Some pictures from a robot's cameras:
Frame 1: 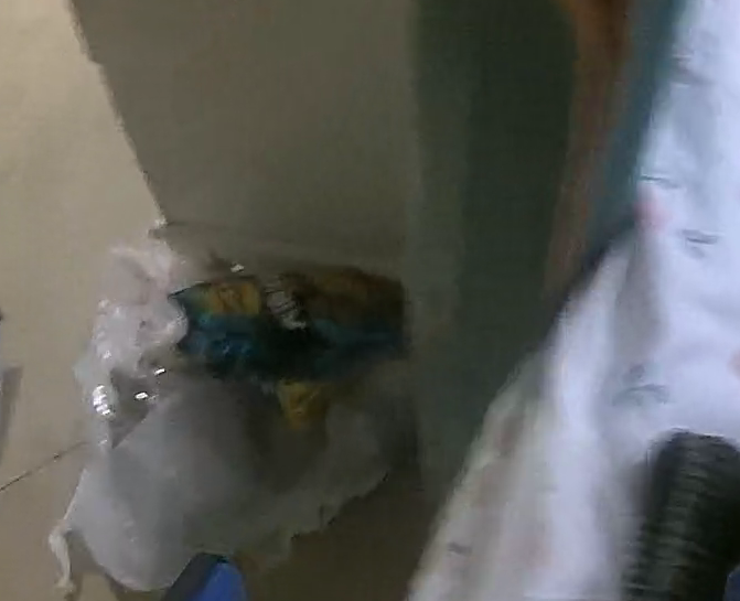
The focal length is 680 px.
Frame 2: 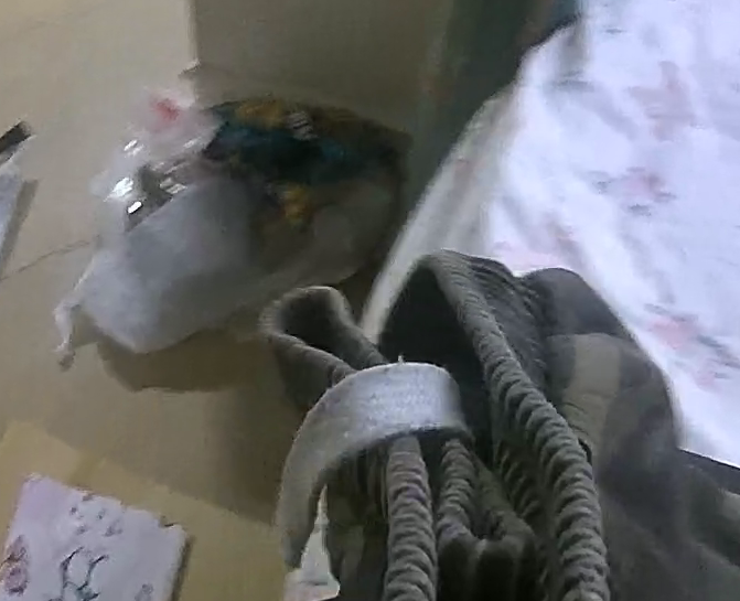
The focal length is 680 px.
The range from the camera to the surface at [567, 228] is 12.9 in.
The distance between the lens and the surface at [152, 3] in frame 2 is 45.3 in.
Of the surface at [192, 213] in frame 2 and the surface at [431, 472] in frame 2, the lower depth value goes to the surface at [431, 472] in frame 2.
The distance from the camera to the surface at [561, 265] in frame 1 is 8.9 in.
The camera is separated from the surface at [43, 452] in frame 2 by 22.9 in.
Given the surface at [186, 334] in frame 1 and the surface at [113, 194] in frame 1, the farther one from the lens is the surface at [113, 194] in frame 1.
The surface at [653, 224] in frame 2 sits 13.6 in from the camera.
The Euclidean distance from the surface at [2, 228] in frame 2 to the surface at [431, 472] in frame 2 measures 35.3 in.
